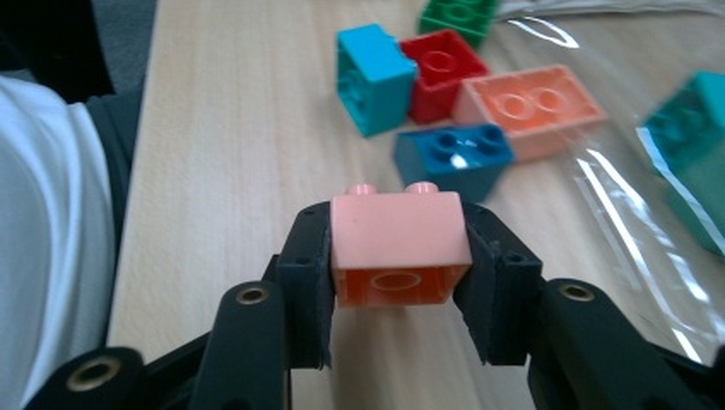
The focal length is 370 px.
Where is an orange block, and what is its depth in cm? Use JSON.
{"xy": [400, 251], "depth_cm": 8.5}
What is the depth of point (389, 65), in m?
0.139
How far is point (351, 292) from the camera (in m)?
0.090
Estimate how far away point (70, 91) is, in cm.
36.5
